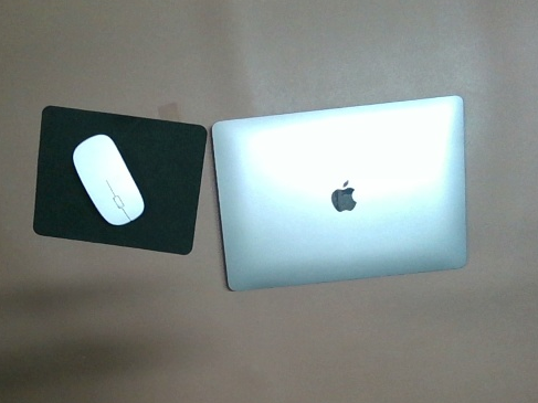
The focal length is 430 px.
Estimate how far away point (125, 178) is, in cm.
51.8
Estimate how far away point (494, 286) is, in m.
0.546
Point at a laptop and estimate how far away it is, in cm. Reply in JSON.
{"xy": [351, 192], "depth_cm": 52.8}
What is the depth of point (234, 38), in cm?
51.0
